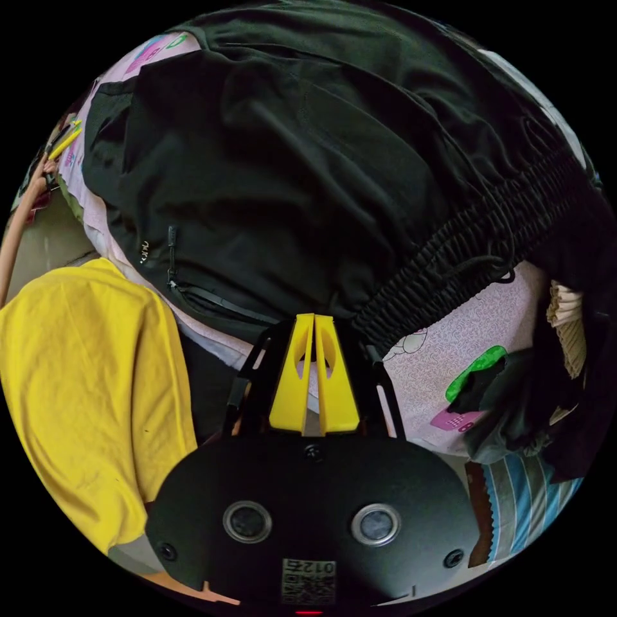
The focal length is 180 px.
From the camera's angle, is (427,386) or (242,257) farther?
(427,386)

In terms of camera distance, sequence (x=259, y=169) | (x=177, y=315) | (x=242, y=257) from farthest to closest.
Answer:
1. (x=177, y=315)
2. (x=242, y=257)
3. (x=259, y=169)

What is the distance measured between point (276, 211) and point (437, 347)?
0.680 ft

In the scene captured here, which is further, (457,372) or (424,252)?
(457,372)

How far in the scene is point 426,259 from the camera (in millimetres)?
107

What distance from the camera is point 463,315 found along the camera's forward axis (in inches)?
5.83

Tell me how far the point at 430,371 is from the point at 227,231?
263 mm

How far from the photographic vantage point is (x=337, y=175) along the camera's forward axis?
93 mm

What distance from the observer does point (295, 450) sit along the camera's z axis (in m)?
0.045

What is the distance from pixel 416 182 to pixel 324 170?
0.203 ft

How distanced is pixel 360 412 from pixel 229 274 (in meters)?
0.141

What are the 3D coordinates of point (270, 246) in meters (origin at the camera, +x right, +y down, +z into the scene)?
(-0.031, -0.053, 0.131)

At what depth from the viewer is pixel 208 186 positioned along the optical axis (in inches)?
4.15

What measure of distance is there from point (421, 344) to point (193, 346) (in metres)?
0.279

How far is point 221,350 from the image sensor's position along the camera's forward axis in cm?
21.1

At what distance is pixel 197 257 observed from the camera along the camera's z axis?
0.449ft

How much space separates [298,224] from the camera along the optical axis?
0.391 ft

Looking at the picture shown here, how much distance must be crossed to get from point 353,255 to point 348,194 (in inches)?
1.68

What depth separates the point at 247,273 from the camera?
0.468 ft

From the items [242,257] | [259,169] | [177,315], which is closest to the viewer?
[259,169]

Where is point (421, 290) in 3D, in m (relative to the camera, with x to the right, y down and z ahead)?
(0.083, -0.018, 0.118)

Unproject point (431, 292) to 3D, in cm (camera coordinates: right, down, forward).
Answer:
(9.0, -1.7, 11.6)

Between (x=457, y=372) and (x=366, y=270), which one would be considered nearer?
(x=366, y=270)
